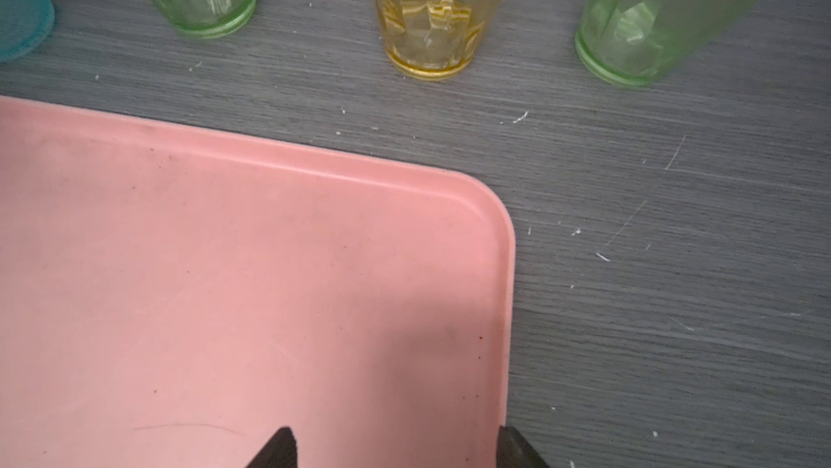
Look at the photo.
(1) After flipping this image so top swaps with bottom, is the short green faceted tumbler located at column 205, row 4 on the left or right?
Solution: left
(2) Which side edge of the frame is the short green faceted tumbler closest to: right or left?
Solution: left
